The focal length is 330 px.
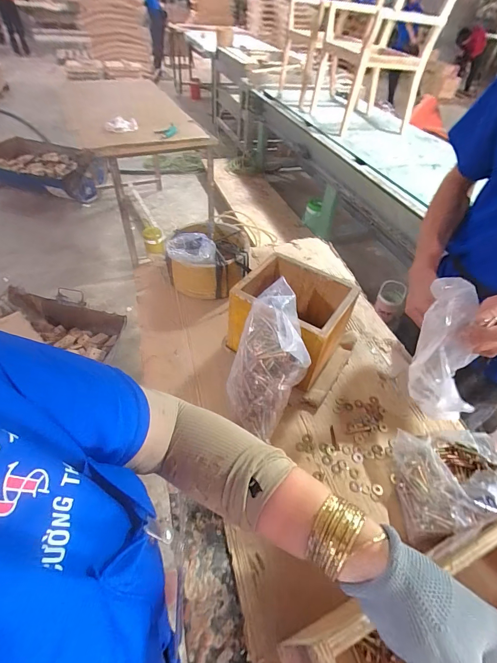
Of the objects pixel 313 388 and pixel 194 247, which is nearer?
pixel 313 388

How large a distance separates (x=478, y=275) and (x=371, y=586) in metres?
0.641

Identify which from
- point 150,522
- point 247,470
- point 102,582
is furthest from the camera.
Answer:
point 247,470

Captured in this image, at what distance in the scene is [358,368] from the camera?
78.6 cm

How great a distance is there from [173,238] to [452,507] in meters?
0.822

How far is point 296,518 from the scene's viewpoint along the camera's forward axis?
0.265 meters

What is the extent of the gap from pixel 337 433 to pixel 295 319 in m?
0.247

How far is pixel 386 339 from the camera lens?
2.782 feet

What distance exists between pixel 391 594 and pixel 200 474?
0.165m

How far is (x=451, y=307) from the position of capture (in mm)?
507

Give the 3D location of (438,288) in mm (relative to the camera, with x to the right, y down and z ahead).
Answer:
(317, -72, 561)

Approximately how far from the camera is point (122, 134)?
1.934 m

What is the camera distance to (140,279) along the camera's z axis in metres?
0.973

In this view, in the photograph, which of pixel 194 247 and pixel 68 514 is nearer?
pixel 68 514

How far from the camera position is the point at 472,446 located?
61.4cm

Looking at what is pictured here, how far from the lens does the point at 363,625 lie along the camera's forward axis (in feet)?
0.901

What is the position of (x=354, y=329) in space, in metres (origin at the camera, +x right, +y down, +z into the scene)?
(0.266, -0.005, 0.839)

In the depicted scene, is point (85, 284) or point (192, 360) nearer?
point (192, 360)

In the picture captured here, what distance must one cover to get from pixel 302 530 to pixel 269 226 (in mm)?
2699

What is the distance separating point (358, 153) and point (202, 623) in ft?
8.531

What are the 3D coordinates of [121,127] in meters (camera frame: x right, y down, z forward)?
(-0.738, -1.187, 1.948)

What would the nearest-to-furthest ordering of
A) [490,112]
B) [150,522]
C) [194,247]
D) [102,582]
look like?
[102,582], [150,522], [490,112], [194,247]

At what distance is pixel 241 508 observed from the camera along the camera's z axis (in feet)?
0.921
